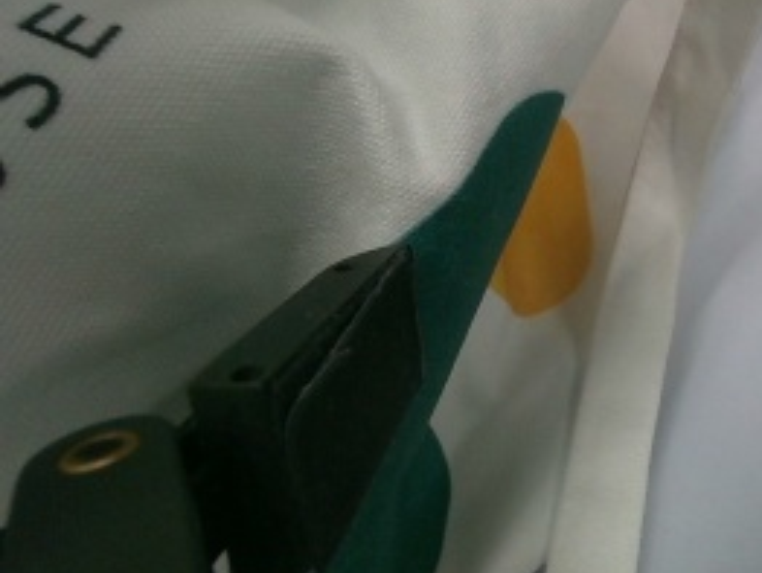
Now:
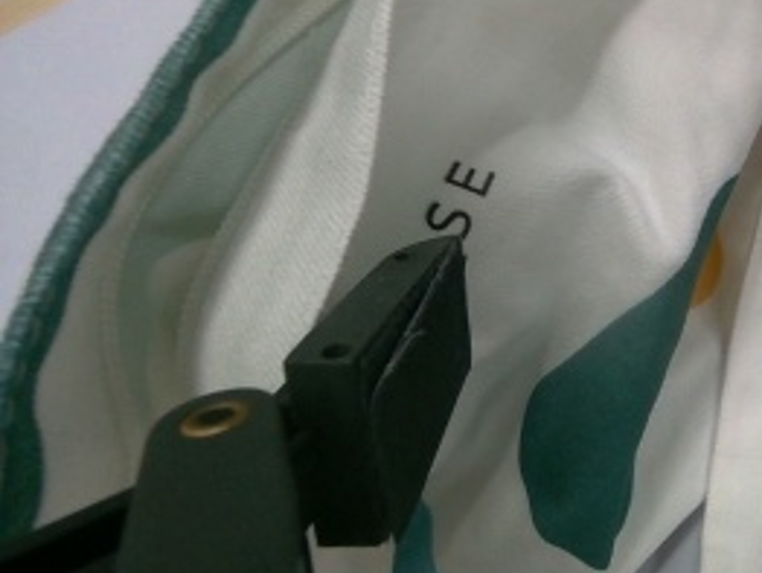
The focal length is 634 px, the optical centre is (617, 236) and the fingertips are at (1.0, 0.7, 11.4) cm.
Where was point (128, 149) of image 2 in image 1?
out of view
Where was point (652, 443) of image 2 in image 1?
[474, 487]
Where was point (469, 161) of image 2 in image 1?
[76, 3]
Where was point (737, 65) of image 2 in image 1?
out of view
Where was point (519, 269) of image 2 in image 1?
[171, 188]
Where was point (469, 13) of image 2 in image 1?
out of view
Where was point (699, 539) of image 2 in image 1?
out of view
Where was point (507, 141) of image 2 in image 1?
out of view
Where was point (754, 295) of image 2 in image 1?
[623, 291]
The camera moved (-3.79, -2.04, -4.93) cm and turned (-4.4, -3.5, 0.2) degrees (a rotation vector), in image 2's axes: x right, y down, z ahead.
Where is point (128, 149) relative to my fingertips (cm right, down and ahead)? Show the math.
Match in image 1: out of view, so can't triangulate
Depth by eye ≈ 9.0 cm
Right of the camera = (x − centre x) × depth ÷ focal length = (128 − 617) × 9.0 ÷ 634 = -6.9 cm
Down from the camera = (y − centre y) × depth ÷ focal length = (149 − 236) × 9.0 ÷ 634 = -1.2 cm
From the fingertips = (right, down, depth) − fingertips = (-6.9, -1.2, 9.0) − (1.0, 0.7, 11.4) = (-7.9, -1.9, -2.4) cm
Would closing now pinch that exact spot? no
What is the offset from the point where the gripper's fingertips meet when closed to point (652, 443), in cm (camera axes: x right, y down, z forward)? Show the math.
Match in image 1: (474, 487)
Lens distortion: small
Without the rotation = (474, 487) rotated by (4.4, 3.5, -0.2) degrees = (518, 430)
Disparity in x = 518 − 652 = -134 px
Pixels from centre = 518 − 617 = -99 px
Depth = (focal length × move right − pixels from centre × move ahead) ÷ disparity = (634 × (-3.79) − (-99) × (-4.93)) ÷ (-134) = (-2402.86 − 488.07) ÷ (-134) = -2890.93 ÷ (-134) = 21.6 cm
Right of the camera = (x − centre x) × depth ÷ focal length = (652 − 617) × 21.6 ÷ 634 = 1.2 cm
Down from the camera = (y − centre y) × depth ÷ focal length = (443 − 236) × 21.6 ÷ 634 = 7.1 cm
From the fingertips = (right, down, depth) − fingertips = (1.2, 7.1, 21.6) − (1.0, 0.7, 11.4) = (0.2, 6.4, 10.2) cm
Would closing now pinch that exact spot? no
